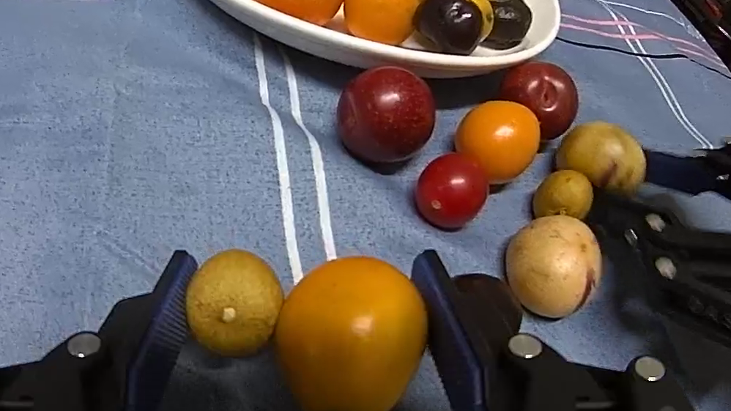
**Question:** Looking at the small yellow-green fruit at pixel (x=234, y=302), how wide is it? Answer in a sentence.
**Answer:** I'd put it at 2.3 centimetres.

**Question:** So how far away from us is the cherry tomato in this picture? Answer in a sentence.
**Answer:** I'd say 15.4 centimetres.

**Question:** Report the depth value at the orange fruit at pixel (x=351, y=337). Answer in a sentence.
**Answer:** I'd say 8.8 centimetres.

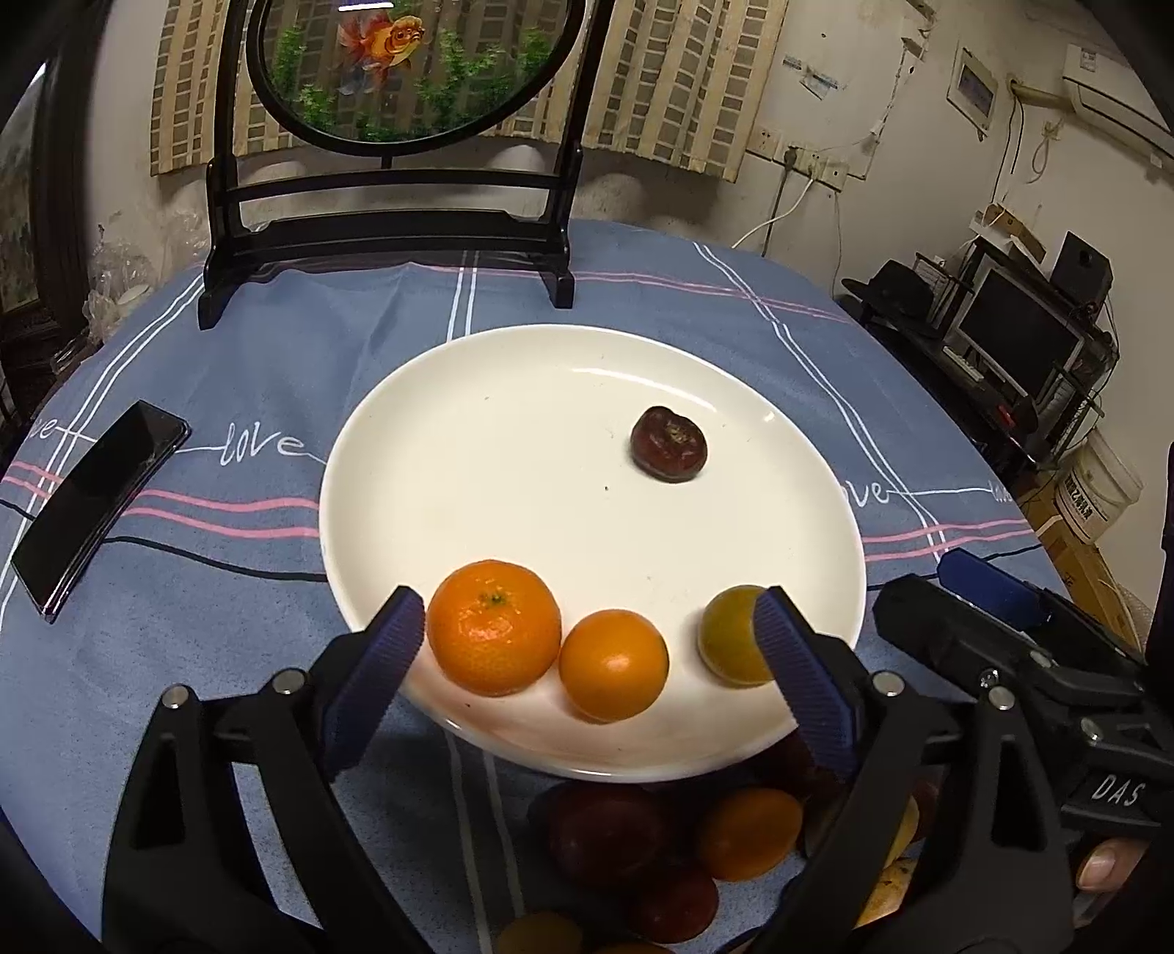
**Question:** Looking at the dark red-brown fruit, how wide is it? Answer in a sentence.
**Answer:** I'd put it at 4.3 centimetres.

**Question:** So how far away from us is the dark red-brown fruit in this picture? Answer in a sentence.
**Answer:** I'd say 22.9 centimetres.

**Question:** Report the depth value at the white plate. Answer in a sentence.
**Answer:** I'd say 25.1 centimetres.

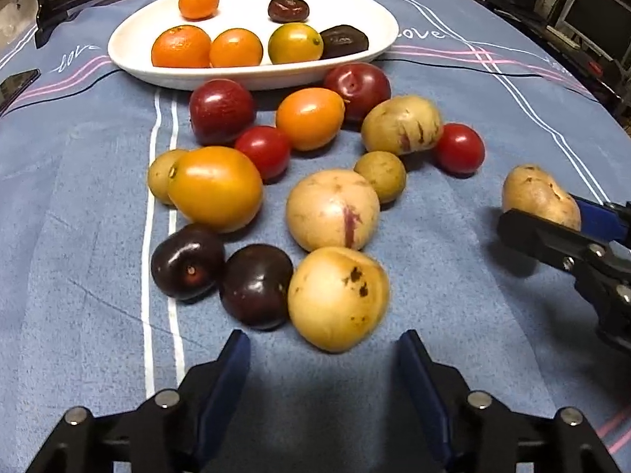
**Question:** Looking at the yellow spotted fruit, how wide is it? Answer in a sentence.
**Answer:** I'd put it at 3.4 centimetres.

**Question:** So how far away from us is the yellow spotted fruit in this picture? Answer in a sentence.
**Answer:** I'd say 10.2 centimetres.

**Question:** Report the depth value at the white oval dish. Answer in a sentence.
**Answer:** I'd say 24.5 centimetres.

